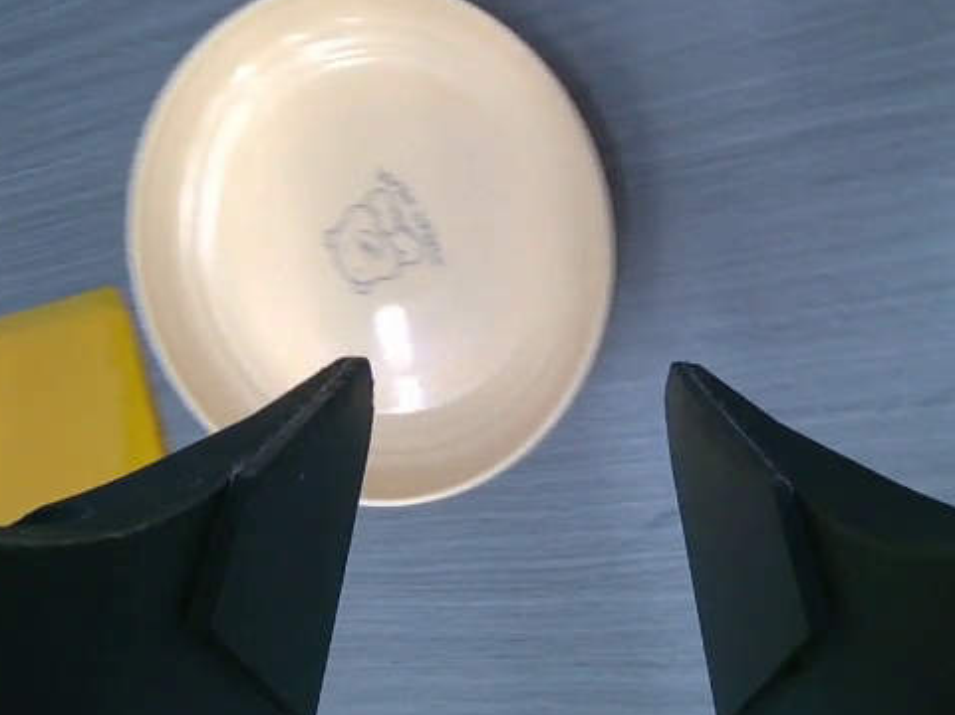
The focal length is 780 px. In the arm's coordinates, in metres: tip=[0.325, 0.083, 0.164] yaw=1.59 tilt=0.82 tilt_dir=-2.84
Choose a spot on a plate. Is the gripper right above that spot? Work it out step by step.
Plate: at (370, 179)
Going straight down, the gripper lands at: (635, 293)
Error right in the picture ≈ -0.102 m
Error up in the picture ≈ 0.041 m
Picture right, in the arm's axes = (cos(yaw), sin(yaw)) = (cos(1.59), sin(1.59)) = (-0.019, 1.000)
Picture up, in the arm's axes = (-sin(yaw), cos(yaw)) = (-1.000, -0.019)
Move = error right × picture right + error up × picture up = -0.102 × (-0.019, 1.000) + 0.041 × (-1.000, -0.019) = (-0.039, -0.103) m
New position = tip + move = (0.325, 0.083) + (-0.039, -0.103) = (0.286, -0.020) m
Distance to move = √((-0.039)² + (-0.103)²) = 0.110 m
Lined up (within 0.02 m)? 0.110 ≥ 0.02, so no
